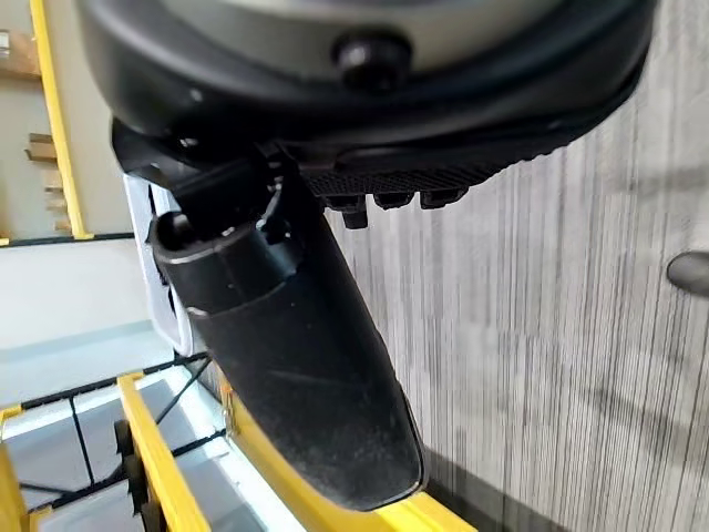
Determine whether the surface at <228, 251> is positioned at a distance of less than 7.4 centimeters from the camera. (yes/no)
Yes.
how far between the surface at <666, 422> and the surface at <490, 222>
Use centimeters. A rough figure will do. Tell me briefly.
Looks like 43 centimeters.
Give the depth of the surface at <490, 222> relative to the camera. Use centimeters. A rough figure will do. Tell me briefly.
Around 67 centimeters.
